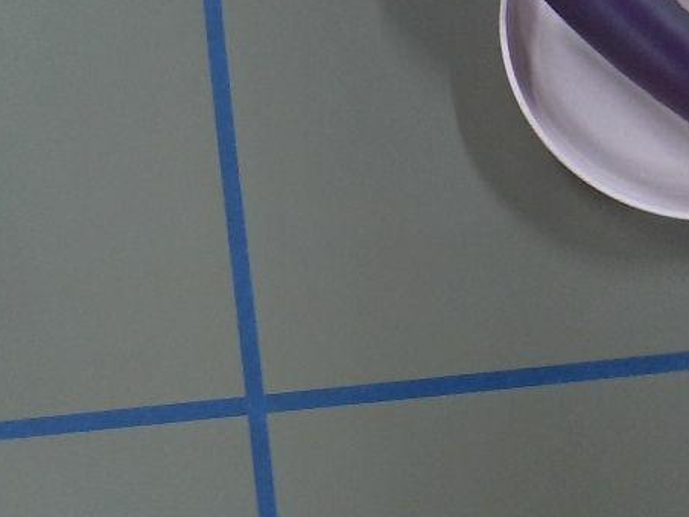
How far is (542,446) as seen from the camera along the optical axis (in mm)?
374

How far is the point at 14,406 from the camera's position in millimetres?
366

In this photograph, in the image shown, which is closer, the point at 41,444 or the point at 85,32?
the point at 41,444

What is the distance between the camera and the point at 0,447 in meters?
0.363

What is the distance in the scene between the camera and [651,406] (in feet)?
1.241

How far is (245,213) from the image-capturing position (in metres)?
0.381

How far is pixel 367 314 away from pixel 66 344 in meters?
0.163

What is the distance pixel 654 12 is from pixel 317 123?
170 millimetres

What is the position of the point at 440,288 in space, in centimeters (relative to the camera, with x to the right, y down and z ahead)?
(5.1, 1.6, 38.1)

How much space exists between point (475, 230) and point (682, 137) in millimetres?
118

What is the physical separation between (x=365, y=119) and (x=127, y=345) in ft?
0.585

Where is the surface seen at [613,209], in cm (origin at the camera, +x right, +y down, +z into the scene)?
(14.3, -2.6, 38.8)

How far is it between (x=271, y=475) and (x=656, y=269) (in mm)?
231

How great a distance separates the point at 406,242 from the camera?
0.382m

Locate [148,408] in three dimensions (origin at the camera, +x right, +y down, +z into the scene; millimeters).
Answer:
(-104, 80, 368)

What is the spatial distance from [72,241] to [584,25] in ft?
0.931

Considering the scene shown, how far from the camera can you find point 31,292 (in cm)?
37.2

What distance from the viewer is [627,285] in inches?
15.13

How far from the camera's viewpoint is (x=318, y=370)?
374mm
